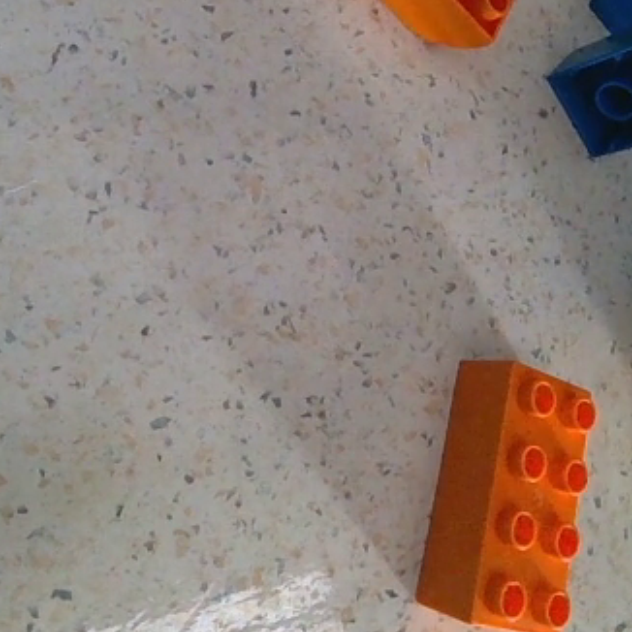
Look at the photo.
- If air were blown at the orange lego at pixel <514, 475> from the photo's middle outward, which way would the orange lego at pixel <514, 475> be pushed, left or right?
- right
- Which side of the image has the orange lego at pixel <514, 475> in it, left or right?
- right
